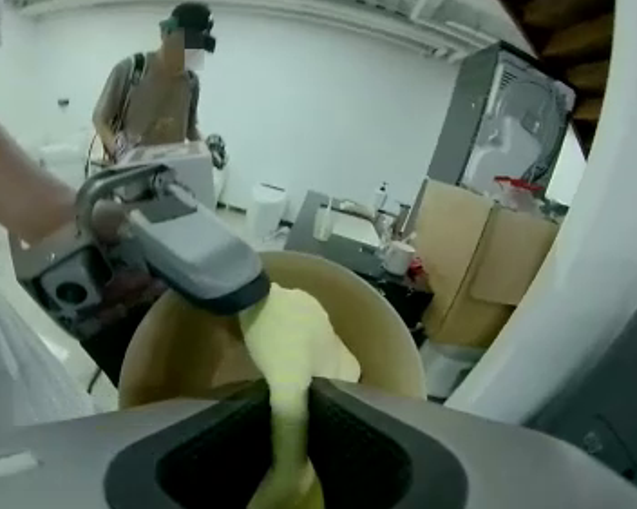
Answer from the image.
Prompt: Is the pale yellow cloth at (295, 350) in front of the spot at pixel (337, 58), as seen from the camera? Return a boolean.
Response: True

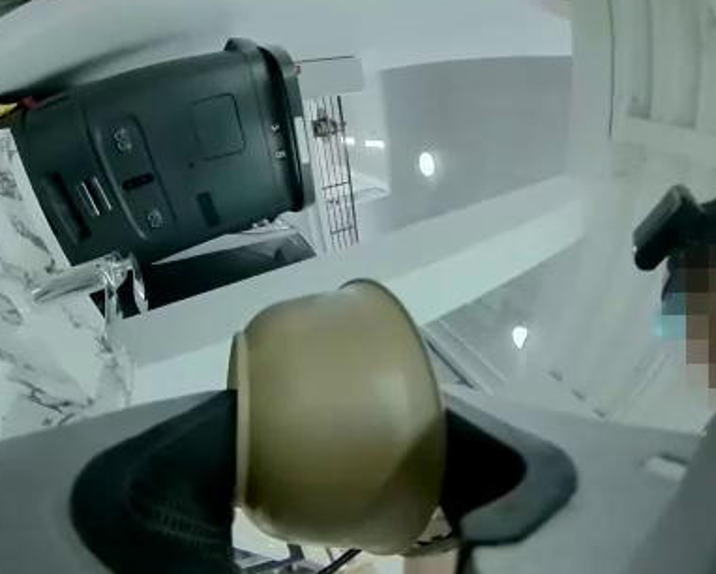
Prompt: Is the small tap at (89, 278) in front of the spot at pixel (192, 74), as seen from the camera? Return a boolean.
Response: True

